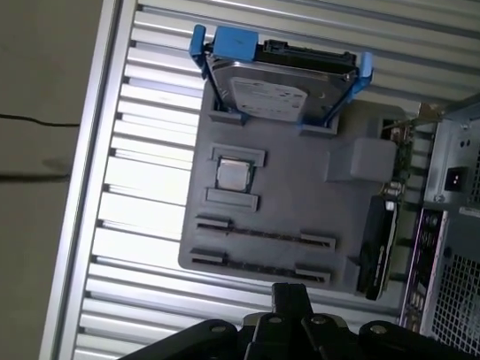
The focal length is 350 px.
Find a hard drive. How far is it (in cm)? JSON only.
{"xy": [270, 80], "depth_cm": 24.6}
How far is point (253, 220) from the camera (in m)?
0.371
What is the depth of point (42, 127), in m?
1.139
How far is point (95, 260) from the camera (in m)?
0.379
